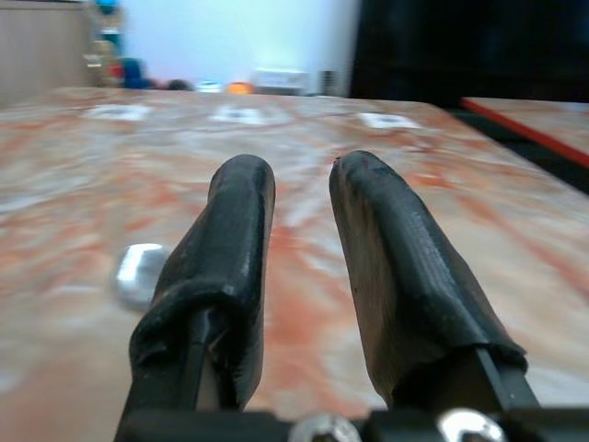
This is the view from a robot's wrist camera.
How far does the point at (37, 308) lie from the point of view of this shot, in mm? 245 millimetres
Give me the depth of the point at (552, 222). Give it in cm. 37.4 centimetres
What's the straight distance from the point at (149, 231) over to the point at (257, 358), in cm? 28.1 centimetres
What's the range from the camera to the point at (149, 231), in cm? 32.7 centimetres
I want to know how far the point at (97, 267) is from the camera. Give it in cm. 28.2 centimetres
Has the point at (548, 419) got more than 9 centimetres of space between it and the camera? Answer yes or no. no
